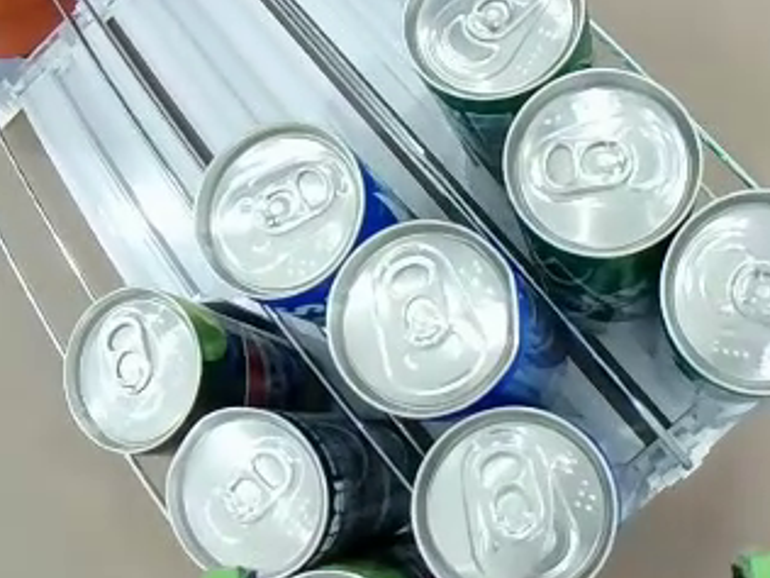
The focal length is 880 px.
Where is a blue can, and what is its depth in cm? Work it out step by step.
Location: (291, 201)
Endpoints: (233, 287), (341, 143)
Size in pixels = √((341 − 233)² + (287 − 143)²) = 180 px
True size ≈ 5.0 cm
Depth = focal length × true size / size in pixels = 880 × 5.0 / 180 = 24.4 cm
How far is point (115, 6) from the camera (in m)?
0.42
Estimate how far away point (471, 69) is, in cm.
23.4
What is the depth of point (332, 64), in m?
0.39
